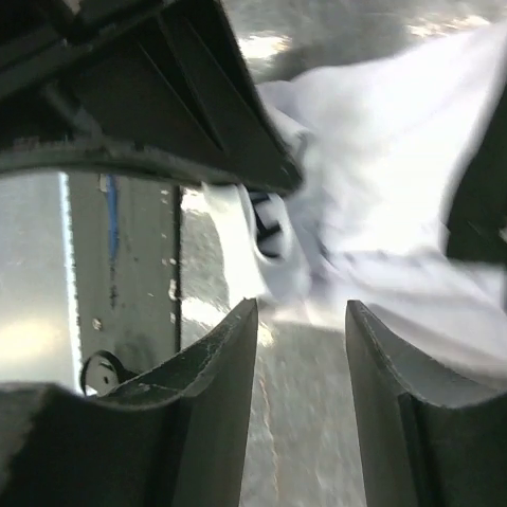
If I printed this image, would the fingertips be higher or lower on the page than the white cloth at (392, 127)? lower
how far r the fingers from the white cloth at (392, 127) 7.2 centimeters
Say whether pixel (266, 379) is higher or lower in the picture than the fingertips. lower
